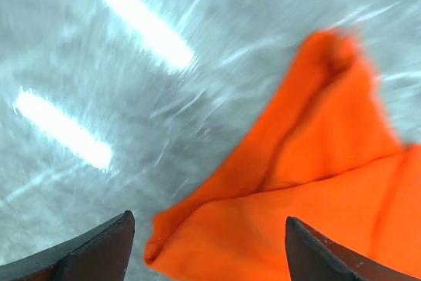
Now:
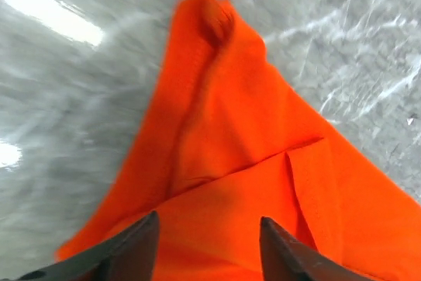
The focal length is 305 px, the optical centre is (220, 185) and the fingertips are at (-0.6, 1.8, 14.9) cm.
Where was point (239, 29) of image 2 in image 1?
[354, 65]
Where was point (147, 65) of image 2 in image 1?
[268, 81]
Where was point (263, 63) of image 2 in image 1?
[366, 98]
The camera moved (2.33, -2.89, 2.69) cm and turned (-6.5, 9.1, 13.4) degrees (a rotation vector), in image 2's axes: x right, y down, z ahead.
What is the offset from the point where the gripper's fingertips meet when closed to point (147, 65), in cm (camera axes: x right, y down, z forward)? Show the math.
Same point in image 1: (268, 81)
Lens distortion: small
Without the rotation = (268, 81) rotated by (6.5, -9.1, -13.4) degrees = (190, 39)
Disparity in x = 190 - 147 = 43 px
Pixels from centre = 190 - 220 = -30 px
Depth = (focal length × move right - pixels from centre × move ahead) / disparity = (305 × 2.33 - (-30) × 2.69) / 43 = (710.65 - (-80.7)) / 43 = 791.35 / 43 = 18.4 cm
Right of the camera = (x - centre x) × depth / focal length = (147 - 220) × 18.4 / 305 = -4.4 cm
Down from the camera = (y - centre y) × depth / focal length = (65 - 185) × 18.4 / 305 = -7.2 cm
From the fingertips = (right, down, depth) - fingertips = (-4.4, -7.2, 18.4) - (-0.6, 1.8, 14.9) = (-3.8, -9.0, 3.5) cm
Between the fingers? no
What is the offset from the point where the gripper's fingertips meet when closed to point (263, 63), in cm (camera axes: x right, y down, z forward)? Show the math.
Same point in image 1: (366, 98)
Lens distortion: small, but the parallax is too slight for a reliable depth
Depth by eye ≈ 19.5 cm
Right of the camera = (x - centre x) × depth / focal length = (263 - 220) × 19.5 / 305 = 2.7 cm
Down from the camera = (y - centre y) × depth / focal length = (63 - 185) × 19.5 / 305 = -7.8 cm
From the fingertips = (right, down, depth) - fingertips = (2.7, -7.8, 19.5) - (-0.6, 1.8, 14.9) = (3.3, -9.6, 4.6) cm
Between the fingers? no
